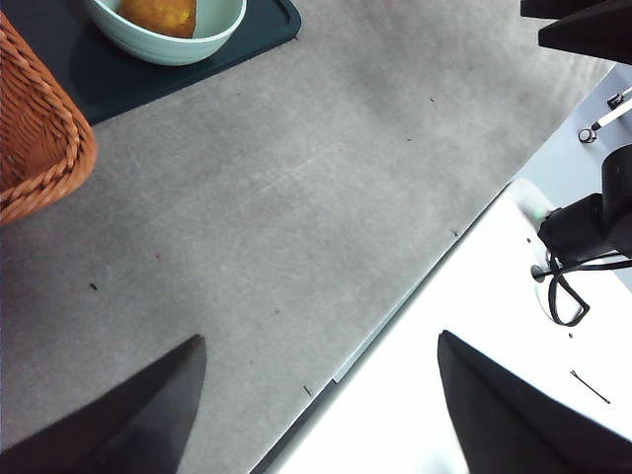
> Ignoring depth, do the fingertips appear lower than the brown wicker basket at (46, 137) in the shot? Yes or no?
yes
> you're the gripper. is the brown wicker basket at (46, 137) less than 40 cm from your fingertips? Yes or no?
yes
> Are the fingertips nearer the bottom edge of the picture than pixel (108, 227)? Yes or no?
yes
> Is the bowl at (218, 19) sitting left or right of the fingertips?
left
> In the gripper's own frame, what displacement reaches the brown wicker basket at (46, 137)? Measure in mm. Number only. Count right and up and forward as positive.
-159, 34, 155
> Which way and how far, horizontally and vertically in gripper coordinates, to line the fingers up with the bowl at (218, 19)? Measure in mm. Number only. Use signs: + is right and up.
-85, 108
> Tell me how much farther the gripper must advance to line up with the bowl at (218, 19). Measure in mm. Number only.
293
